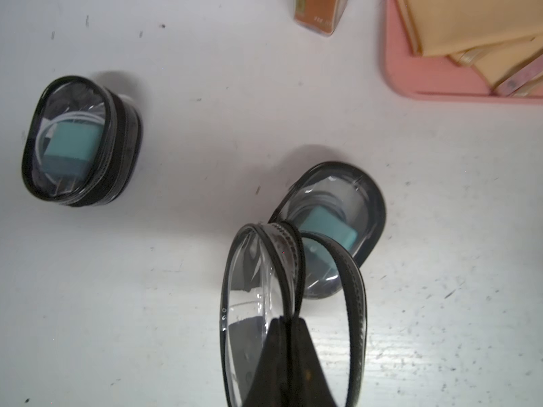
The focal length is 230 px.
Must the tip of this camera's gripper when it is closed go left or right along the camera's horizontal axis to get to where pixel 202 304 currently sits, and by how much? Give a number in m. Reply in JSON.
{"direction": "left", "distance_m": 0.068}

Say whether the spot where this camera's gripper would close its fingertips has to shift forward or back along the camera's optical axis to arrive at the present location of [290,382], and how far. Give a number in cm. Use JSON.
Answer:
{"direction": "back", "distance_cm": 2.5}

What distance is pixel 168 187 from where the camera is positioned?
0.23m

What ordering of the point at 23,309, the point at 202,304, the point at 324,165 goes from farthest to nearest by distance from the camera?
the point at 23,309 > the point at 202,304 > the point at 324,165

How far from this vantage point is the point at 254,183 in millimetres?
218

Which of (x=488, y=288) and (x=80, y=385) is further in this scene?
(x=80, y=385)

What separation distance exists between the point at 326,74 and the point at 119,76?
212 mm

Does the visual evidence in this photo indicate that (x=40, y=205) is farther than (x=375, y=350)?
Yes

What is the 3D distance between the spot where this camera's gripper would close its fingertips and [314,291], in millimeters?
77

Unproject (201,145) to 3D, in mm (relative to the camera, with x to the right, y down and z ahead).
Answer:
(-68, -53, 227)

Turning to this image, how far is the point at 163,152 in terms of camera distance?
231mm

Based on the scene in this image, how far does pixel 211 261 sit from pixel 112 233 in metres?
0.10

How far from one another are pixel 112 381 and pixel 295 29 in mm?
355

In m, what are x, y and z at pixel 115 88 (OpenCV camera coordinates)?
(-0.159, -0.111, 0.243)

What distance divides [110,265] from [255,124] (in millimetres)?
186

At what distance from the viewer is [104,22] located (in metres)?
0.25

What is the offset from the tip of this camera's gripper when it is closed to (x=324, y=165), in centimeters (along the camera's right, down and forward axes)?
(3.6, -7.6, 8.0)

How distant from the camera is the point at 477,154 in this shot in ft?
0.64

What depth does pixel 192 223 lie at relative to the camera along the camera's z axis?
0.727 ft

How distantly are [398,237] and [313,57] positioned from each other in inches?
7.06

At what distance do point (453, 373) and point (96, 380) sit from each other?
312mm

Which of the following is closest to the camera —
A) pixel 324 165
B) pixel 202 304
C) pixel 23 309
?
pixel 324 165

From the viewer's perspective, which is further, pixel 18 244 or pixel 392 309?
pixel 18 244

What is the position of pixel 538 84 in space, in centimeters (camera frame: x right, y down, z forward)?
(23.8, -9.9, 18.6)

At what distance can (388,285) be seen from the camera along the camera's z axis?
196 millimetres

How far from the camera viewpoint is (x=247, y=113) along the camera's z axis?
0.22 meters

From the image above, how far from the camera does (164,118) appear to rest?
234mm
